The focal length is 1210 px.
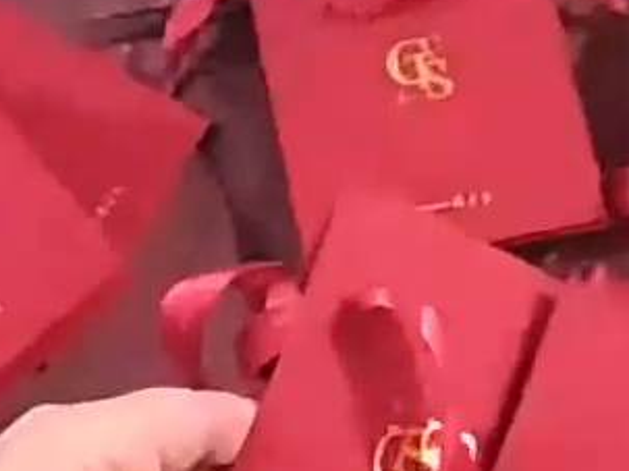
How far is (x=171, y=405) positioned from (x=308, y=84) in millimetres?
308

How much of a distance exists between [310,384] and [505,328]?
67 millimetres

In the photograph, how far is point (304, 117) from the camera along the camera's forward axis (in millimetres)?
580

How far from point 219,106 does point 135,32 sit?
6.2cm

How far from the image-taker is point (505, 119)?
58.2 cm

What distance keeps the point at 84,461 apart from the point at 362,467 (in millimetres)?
87

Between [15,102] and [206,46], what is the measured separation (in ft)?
0.323

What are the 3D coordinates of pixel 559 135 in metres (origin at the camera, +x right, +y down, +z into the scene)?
(0.114, -0.046, 0.574)

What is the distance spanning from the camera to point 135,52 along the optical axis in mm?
622

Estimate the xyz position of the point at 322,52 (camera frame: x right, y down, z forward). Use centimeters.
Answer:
(0.4, -8.6, 58.5)

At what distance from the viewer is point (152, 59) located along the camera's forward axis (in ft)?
2.033

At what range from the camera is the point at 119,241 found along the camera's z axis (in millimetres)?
583

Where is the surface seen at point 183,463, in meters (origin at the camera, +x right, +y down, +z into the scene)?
(-0.033, 0.058, 0.302)

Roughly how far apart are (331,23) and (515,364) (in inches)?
10.66

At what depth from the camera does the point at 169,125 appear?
0.591m

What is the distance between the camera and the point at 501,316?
369 millimetres

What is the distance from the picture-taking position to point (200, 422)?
30.6cm

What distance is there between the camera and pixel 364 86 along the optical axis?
587 mm
